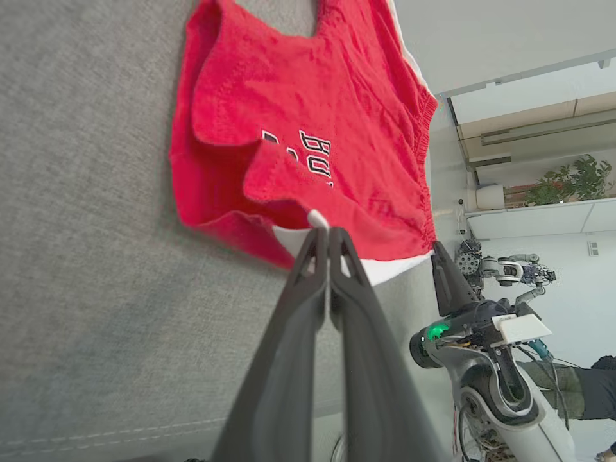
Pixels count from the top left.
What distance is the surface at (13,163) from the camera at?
0.084 metres
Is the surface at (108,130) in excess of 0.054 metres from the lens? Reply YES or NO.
YES
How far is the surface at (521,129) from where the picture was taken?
3.048 metres
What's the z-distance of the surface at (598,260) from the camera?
2.760 metres
